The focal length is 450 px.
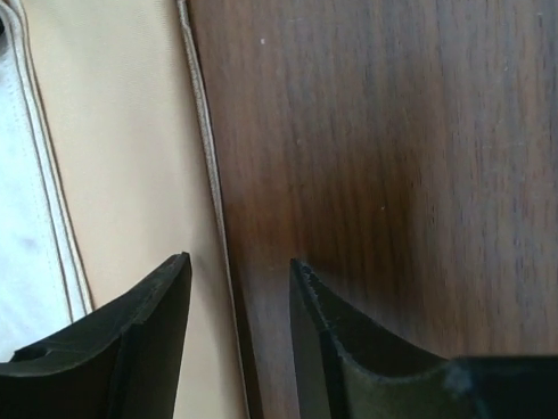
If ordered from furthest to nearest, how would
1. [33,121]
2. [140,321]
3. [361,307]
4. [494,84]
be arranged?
[33,121], [361,307], [494,84], [140,321]

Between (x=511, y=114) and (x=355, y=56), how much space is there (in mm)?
49

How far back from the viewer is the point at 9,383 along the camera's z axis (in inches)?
1.64

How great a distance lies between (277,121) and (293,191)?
25 millimetres

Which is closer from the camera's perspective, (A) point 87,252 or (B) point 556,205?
(B) point 556,205

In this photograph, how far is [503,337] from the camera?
0.144 m

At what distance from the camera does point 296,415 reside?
17.6 cm

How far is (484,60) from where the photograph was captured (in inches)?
5.01

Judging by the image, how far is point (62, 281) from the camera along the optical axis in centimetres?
19.1

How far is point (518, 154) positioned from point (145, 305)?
111mm

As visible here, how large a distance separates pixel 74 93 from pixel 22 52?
2.9 cm

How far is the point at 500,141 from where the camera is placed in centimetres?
13.1

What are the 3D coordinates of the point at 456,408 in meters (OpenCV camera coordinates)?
(0.013, 0.015, 0.035)

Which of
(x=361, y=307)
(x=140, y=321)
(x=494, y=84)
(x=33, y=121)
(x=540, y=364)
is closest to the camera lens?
(x=540, y=364)

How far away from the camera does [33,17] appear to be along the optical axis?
0.172 meters

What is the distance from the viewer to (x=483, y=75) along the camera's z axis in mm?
128

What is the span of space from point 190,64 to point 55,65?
0.062 metres

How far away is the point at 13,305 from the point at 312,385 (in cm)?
17.7

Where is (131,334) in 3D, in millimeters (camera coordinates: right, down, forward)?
(-28, 23, 83)

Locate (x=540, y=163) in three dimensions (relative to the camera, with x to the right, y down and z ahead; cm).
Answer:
(7.5, -1.3, 12.9)

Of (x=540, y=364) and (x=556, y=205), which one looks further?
(x=556, y=205)

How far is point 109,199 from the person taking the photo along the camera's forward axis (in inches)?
7.07
